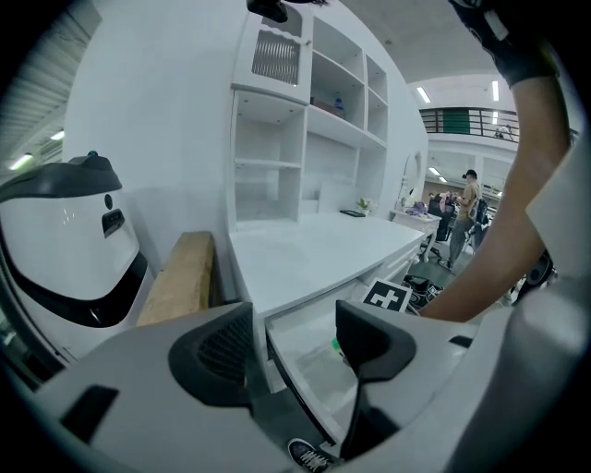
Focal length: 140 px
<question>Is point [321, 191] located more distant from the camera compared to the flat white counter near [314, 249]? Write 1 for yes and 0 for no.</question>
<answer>1</answer>
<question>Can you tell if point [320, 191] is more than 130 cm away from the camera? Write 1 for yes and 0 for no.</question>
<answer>0</answer>
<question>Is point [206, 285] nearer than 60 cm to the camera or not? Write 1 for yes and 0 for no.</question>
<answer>1</answer>
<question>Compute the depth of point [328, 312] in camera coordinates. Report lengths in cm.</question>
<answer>about 39.3 cm</answer>
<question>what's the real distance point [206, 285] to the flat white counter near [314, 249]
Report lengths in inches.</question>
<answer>about 13.9 in</answer>
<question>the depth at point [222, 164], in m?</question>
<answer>about 0.646 m</answer>
